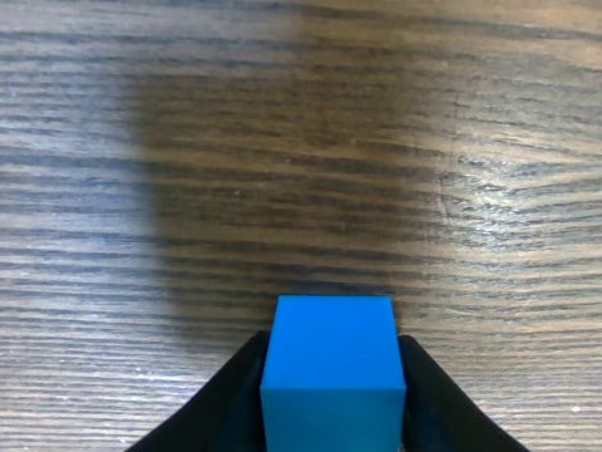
Looking through the camera, the point at (307, 369) is about 7.4 cm away.
The depth at the point at (153, 188) is 8.4 cm.
The camera's distance to the table near (585, 151) comes out to 7.5 cm.
The picture puts the point at (253, 143) at a depth of 7.8 cm.
The distance of the table near (585, 151) from the blue cube near (334, 369) is about 6.3 cm.
The camera's distance to the blue cube near (334, 369) comes out to 7.4 cm.
